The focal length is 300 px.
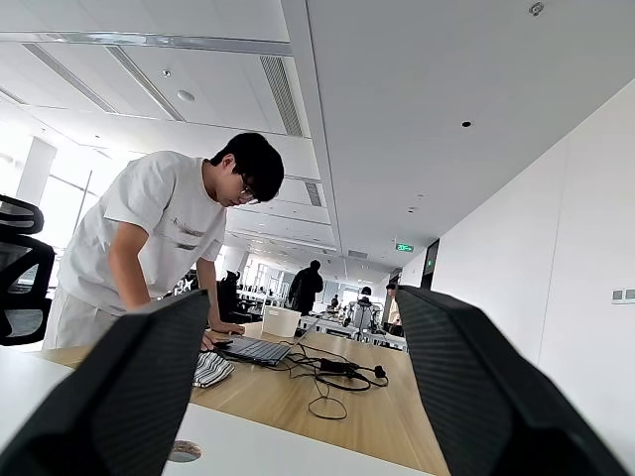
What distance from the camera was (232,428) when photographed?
404 mm

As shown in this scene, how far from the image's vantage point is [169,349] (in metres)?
0.072

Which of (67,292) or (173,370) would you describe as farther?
(67,292)

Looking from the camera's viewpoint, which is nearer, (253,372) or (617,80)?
(253,372)

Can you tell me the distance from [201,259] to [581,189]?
1.893 meters

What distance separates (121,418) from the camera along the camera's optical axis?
0.182 feet

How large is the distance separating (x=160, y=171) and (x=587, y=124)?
2114mm

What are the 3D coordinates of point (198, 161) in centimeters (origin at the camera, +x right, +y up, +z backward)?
(-36.0, 30.5, -93.2)

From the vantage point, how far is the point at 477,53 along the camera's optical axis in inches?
53.28

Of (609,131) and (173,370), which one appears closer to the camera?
(173,370)

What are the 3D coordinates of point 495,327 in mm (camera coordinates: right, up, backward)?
(40, -15, -68)

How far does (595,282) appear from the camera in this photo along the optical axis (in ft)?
4.437

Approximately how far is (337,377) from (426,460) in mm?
409

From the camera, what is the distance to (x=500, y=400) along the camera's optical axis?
0.185 feet

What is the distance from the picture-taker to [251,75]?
6.132 ft

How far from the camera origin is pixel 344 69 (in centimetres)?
156.8

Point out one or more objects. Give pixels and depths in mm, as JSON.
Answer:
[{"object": "wooden desk", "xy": [382, 421], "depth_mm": 612}]

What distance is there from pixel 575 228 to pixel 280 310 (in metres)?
1.559
